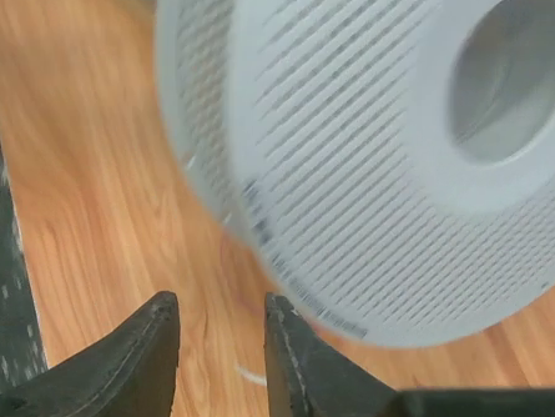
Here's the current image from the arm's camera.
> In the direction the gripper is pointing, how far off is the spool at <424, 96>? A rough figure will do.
0.05 meters
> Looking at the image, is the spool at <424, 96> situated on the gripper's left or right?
Right
